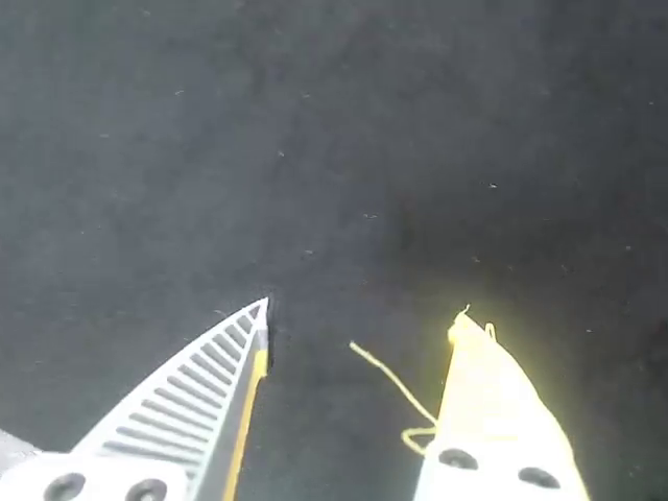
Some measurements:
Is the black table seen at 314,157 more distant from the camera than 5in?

yep

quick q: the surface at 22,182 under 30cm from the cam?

yep

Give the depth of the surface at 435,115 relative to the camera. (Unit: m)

0.177m

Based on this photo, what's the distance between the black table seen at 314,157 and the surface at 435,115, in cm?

4.8cm

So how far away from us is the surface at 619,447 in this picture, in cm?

21.0cm

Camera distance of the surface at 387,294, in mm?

198mm

